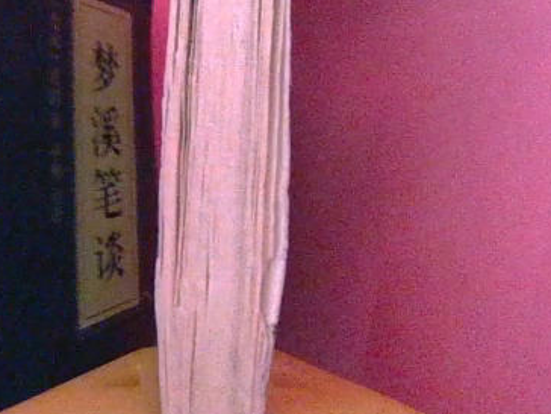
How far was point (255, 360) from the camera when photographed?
6.7 cm

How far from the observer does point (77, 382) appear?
7.7 cm

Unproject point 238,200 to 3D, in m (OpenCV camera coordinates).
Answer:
(-0.004, -0.001, 0.067)

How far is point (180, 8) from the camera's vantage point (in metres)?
0.067

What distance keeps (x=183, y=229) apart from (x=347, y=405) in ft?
0.096

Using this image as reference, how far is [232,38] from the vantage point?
6.7 centimetres

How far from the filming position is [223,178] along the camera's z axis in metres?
0.067

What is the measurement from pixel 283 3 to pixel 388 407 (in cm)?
4.9

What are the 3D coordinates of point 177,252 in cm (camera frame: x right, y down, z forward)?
(-1.1, 0.5, 6.8)

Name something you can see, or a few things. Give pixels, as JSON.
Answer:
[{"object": "pale label", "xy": [109, 173]}]

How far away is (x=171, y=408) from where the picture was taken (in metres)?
0.066

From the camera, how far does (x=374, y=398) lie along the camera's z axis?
0.254 feet

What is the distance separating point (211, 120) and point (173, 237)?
0.014 meters

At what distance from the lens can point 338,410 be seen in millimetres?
74
